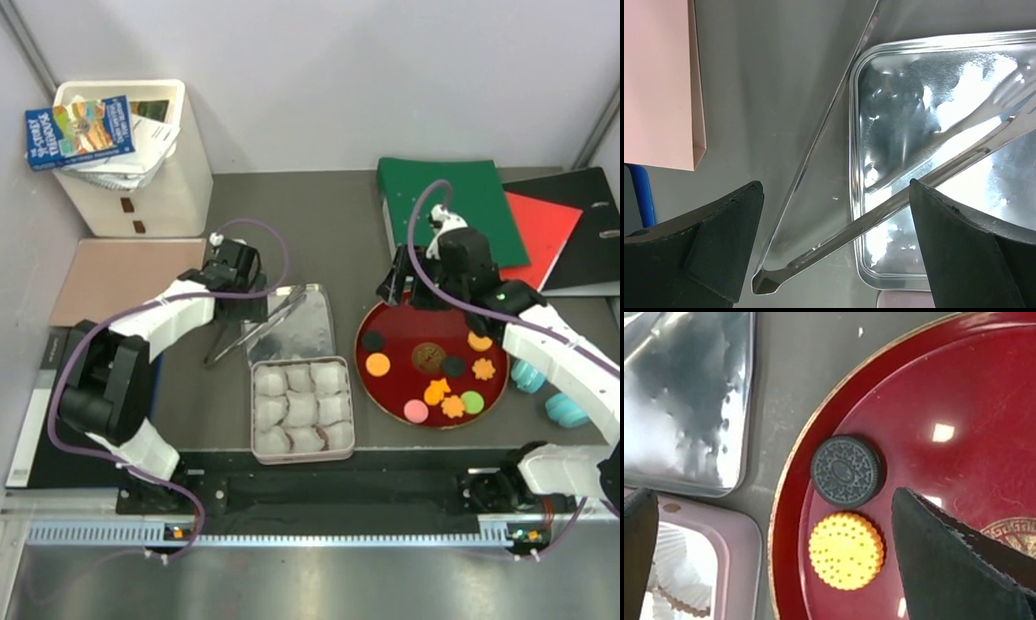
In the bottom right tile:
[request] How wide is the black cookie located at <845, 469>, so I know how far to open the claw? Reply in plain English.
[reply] 44 millimetres, roughly.
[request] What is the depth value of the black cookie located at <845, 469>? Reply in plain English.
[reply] 299 millimetres from the camera.
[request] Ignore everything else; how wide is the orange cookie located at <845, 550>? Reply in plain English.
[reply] It measures about 47 millimetres.
